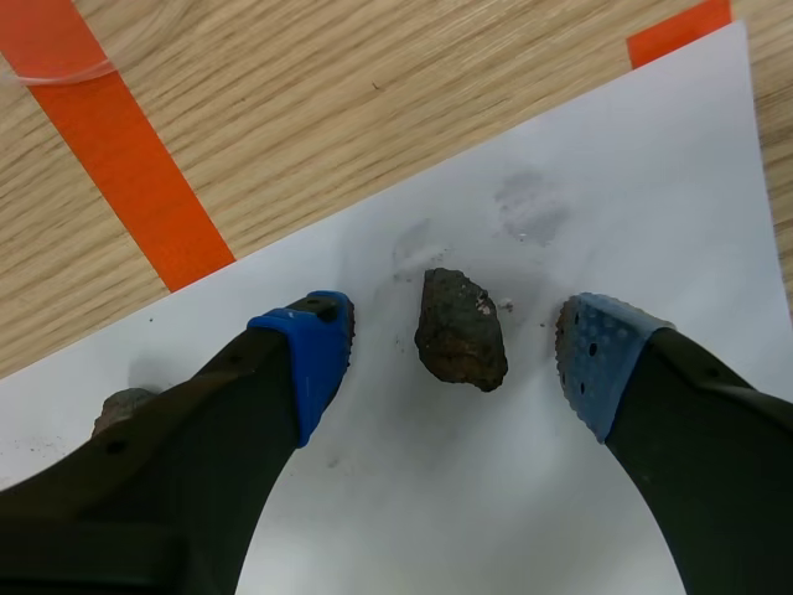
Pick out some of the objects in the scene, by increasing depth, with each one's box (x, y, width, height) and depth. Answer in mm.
1. orange tape strip: [627, 0, 105, 68], 96 mm
2. clear plastic dish: [0, 0, 195, 86], 99 mm
3. dark brown rock: [415, 268, 93, 124], 104 mm
4. orange tape strip: [0, 0, 234, 291], 106 mm
5. white paper sheet: [0, 24, 793, 571], 107 mm
6. dark brown rock: [92, 388, 64, 50], 123 mm

